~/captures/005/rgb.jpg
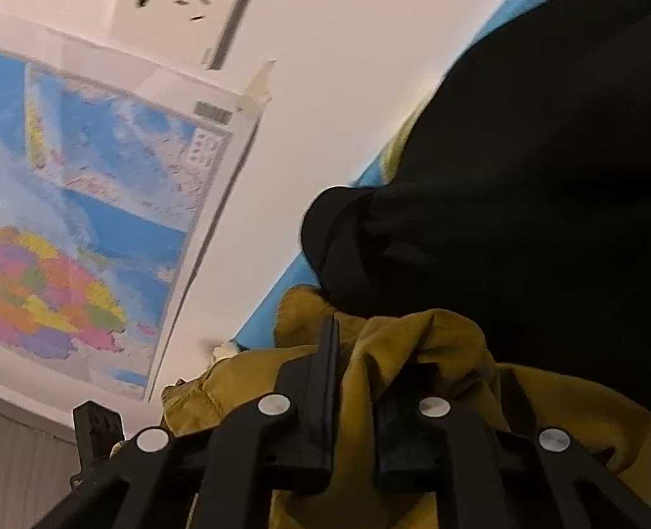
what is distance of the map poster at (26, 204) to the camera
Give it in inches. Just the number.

13.4

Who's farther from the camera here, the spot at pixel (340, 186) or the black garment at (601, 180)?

spot at pixel (340, 186)

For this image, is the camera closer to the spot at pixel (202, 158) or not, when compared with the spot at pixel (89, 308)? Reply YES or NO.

YES

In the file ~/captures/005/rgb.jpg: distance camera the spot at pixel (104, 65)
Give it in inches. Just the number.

9.2

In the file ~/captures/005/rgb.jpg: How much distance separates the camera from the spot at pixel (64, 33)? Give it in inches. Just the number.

8.1

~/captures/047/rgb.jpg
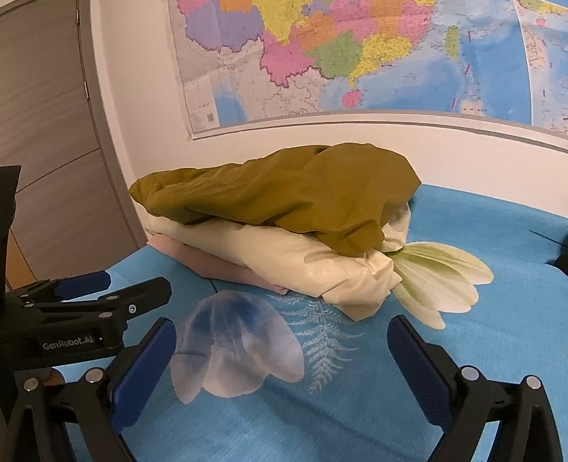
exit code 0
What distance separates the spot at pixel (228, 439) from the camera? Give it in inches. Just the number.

5.3

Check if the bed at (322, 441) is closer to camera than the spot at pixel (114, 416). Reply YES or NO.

NO

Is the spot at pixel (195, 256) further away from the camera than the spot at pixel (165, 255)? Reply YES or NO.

NO

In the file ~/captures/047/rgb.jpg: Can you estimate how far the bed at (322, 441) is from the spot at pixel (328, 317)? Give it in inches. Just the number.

4.5

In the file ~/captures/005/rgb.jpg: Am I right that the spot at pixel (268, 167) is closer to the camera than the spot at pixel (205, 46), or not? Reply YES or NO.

NO

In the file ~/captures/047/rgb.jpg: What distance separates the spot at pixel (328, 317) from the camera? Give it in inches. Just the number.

9.0

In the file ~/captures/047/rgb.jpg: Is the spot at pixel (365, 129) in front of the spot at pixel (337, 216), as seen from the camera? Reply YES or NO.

NO

